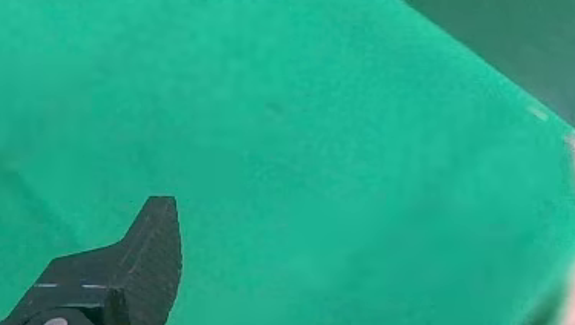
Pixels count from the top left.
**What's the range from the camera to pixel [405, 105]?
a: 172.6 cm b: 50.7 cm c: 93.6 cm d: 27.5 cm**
b

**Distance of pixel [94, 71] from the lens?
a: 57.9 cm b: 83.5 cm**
a

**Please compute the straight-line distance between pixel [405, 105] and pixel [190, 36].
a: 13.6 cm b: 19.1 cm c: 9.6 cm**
b

